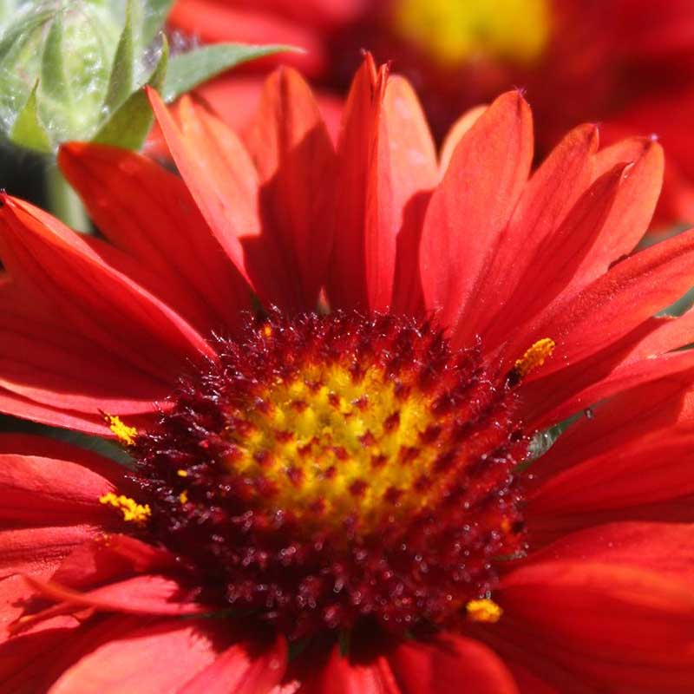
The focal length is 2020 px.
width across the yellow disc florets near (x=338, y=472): 25 mm.
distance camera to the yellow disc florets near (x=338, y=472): 134 mm.
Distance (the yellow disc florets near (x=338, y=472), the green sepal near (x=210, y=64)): 35 mm.
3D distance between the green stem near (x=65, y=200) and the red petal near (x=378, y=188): 35 mm.
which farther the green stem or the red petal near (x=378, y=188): The green stem.
